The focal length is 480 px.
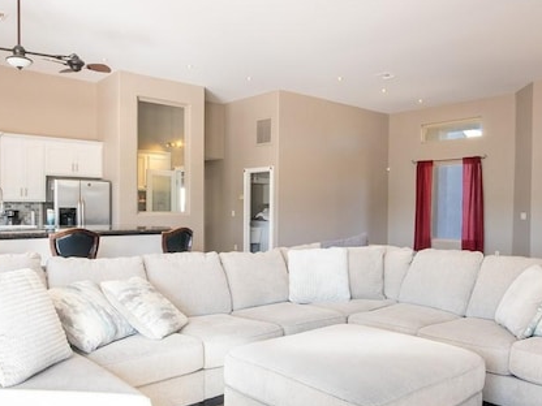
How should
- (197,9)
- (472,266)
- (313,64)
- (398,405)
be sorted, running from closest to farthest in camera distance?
(398,405) → (472,266) → (197,9) → (313,64)

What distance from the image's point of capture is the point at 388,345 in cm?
251

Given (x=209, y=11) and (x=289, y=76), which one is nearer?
(x=209, y=11)

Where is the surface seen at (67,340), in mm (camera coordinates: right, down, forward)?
(-1013, 687, 2433)

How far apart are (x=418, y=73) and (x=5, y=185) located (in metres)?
6.05

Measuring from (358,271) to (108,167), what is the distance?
4.81 m

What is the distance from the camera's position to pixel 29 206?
7384 millimetres

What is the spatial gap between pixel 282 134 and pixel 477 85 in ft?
10.4

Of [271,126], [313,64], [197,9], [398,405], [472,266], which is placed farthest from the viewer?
[271,126]

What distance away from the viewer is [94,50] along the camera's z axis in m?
6.20

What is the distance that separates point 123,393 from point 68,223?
5.69 metres

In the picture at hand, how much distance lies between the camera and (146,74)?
286 inches

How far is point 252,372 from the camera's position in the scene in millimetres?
2366

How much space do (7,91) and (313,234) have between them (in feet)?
17.1

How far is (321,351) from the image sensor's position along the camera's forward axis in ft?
7.94

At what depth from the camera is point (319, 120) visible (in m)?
8.61

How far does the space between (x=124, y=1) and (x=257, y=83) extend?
10.5 ft

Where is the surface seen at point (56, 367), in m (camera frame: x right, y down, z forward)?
(-0.96, 0.74, 2.20)

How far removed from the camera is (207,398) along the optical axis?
286 cm

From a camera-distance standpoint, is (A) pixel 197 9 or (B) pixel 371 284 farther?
(A) pixel 197 9

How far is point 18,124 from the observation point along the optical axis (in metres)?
7.24

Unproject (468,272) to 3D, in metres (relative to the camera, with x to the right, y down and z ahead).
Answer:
(1.52, 0.53, 3.60)

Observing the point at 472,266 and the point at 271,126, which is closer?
the point at 472,266
